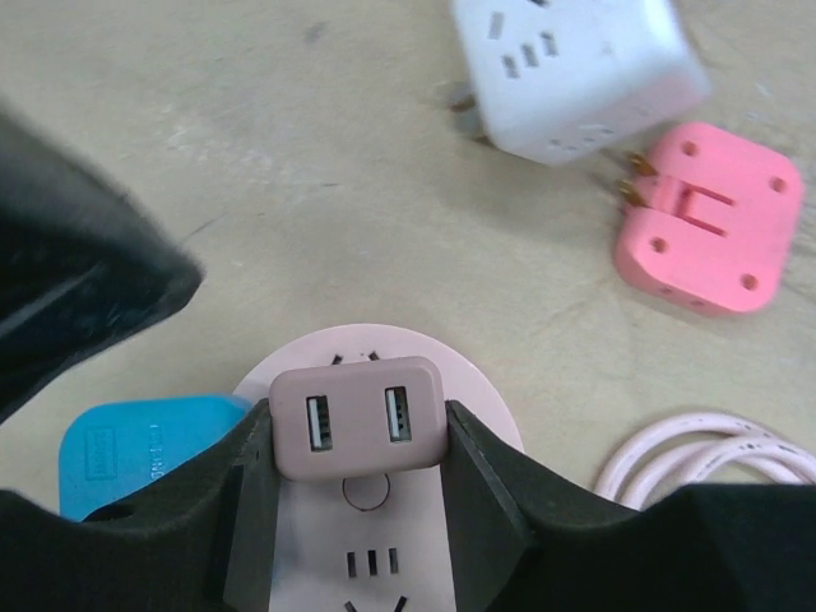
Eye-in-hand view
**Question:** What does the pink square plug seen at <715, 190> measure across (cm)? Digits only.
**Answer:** 6.6

